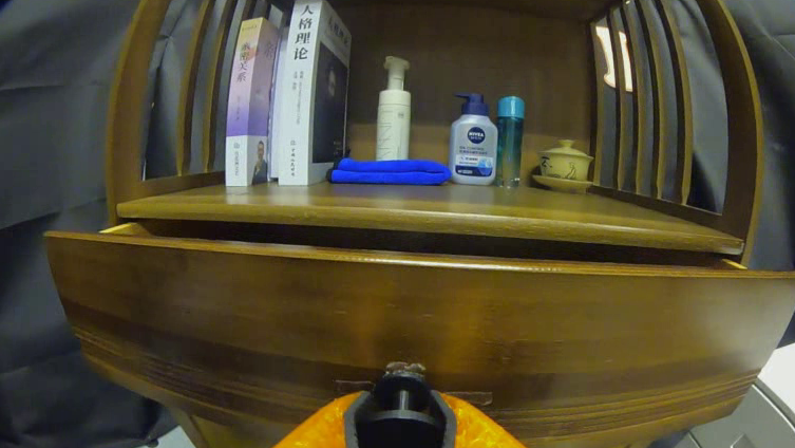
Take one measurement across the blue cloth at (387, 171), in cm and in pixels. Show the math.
True size ≈ 13.4 cm
Opposite edges: (331, 170), (450, 173)
Size in the image = √((450 − 331)² + (173 − 170)²) = 119 px
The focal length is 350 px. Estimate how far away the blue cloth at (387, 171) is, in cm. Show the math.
Distance = focal length × true size ÷ size in the image = 350 × 13.4 ÷ 119 = 39.4 cm
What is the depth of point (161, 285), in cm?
14.7
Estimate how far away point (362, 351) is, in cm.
14.8
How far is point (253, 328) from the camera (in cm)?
14.9
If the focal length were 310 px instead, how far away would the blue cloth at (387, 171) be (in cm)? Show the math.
Distance = focal length × true size ÷ size in the image = 310 × 13.4 ÷ 119 = 34.9 cm
